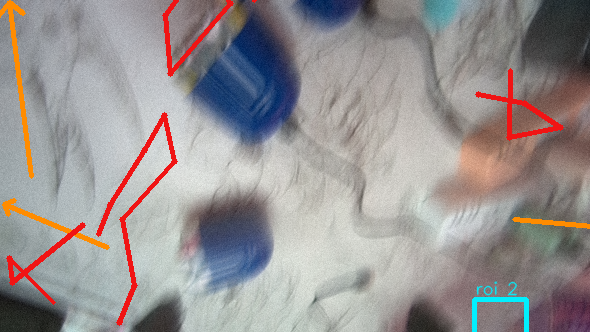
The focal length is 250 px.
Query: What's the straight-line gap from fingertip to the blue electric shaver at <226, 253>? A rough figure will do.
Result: 10 centimeters.
